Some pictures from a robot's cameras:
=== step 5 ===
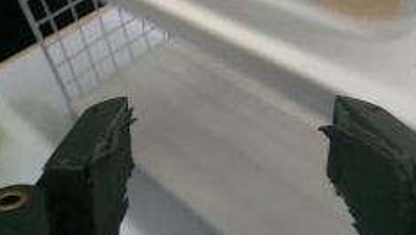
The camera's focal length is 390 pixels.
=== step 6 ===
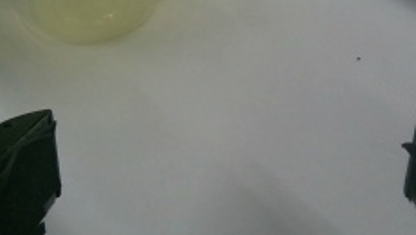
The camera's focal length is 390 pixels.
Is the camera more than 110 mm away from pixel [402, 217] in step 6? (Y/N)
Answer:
Y.
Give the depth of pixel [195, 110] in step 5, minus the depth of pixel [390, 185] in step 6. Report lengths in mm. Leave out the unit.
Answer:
249
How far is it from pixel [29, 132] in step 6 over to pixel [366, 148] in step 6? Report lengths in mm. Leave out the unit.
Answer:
123
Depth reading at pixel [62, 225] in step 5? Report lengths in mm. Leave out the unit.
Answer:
73
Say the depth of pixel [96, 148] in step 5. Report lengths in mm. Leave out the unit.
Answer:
77
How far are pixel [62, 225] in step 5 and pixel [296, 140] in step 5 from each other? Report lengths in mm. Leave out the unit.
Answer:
304
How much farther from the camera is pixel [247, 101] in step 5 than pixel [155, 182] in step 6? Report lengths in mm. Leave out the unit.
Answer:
246
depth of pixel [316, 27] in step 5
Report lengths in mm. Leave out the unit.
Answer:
159
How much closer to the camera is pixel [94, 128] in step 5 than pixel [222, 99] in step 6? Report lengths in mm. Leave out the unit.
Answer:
82
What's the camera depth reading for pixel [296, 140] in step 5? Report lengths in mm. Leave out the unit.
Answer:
358
